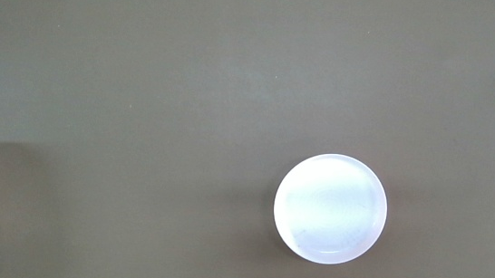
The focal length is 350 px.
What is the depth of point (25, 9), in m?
0.548
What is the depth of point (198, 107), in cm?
56.9
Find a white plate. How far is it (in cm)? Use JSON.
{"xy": [331, 199], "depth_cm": 58.8}
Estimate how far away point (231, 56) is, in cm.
55.6
